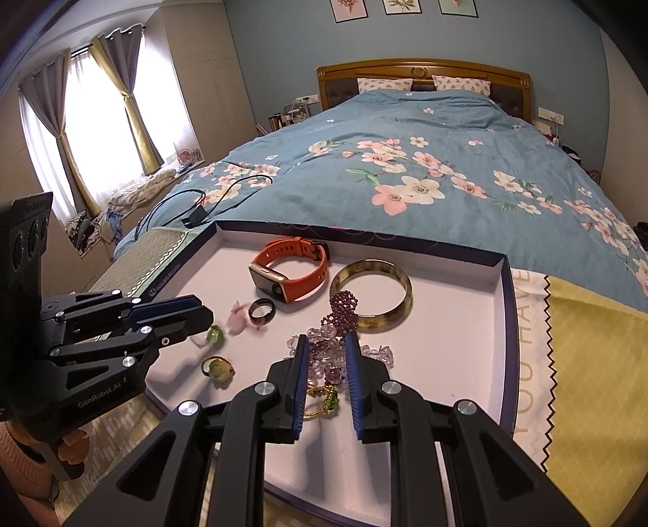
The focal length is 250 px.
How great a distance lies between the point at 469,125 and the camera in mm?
970

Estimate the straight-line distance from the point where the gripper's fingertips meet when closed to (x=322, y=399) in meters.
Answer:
0.036

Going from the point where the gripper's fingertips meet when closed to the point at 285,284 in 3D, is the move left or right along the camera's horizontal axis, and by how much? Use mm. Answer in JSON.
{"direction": "left", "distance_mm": 31}

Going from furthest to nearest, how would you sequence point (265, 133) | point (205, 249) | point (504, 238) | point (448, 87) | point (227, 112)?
point (265, 133)
point (227, 112)
point (448, 87)
point (504, 238)
point (205, 249)

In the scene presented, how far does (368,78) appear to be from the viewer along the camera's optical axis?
1477 mm

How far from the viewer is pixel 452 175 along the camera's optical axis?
18.86 inches

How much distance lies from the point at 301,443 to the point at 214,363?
8.0cm

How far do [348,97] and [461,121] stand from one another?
1135mm

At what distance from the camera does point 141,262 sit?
0.310 meters

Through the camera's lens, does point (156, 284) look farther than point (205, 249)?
No

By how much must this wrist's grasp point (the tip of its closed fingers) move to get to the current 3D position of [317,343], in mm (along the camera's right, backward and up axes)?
(-6, -29, -4)

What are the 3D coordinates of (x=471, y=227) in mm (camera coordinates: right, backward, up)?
(228, -335, 84)

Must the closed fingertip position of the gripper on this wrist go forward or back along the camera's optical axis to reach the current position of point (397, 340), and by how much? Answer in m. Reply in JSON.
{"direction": "forward", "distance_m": 0.029}

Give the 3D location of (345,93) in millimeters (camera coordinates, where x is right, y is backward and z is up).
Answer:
(170, -1688, 1605)

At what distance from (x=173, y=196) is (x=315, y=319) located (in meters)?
0.893

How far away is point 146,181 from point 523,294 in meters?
2.460

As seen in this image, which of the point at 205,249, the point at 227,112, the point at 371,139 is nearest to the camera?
the point at 205,249

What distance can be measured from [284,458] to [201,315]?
0.103 metres

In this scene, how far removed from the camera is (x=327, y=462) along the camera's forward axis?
11.0 cm

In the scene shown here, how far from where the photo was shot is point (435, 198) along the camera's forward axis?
40.0 cm

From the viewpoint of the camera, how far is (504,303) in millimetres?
138

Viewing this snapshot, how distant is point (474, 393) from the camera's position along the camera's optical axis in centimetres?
12.0

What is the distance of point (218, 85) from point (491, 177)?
103.37 inches

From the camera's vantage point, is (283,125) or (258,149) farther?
(283,125)

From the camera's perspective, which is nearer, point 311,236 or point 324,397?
point 324,397

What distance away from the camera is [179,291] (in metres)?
0.236

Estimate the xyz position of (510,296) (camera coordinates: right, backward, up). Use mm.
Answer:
(122, -131, -11)
